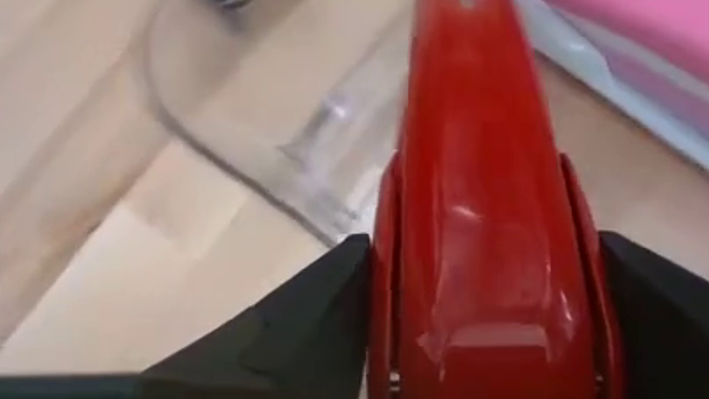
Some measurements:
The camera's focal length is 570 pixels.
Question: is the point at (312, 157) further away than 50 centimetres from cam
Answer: no

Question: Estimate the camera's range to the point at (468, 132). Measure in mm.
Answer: 109 millimetres

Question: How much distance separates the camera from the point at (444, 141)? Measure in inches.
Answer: 4.3 inches

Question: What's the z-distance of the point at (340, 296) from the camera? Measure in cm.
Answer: 8.0 centimetres

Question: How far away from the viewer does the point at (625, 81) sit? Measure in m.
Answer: 0.210 metres

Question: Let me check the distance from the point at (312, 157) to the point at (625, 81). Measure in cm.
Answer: 13.7 centimetres

